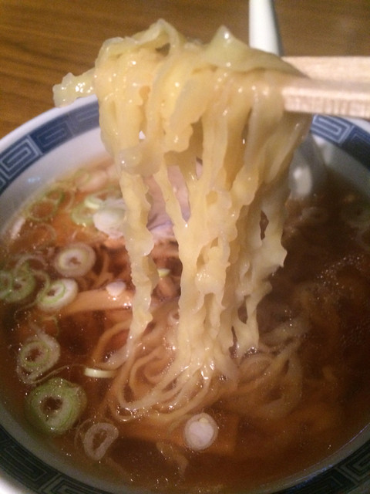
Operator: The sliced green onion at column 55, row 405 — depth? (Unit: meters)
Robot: 0.239
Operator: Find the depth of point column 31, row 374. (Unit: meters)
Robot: 0.248
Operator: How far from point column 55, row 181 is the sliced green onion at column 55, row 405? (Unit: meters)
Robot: 0.112
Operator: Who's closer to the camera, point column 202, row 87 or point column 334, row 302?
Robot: point column 202, row 87
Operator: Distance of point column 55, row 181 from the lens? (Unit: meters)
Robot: 0.314
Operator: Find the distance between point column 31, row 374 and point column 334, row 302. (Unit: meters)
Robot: 0.115
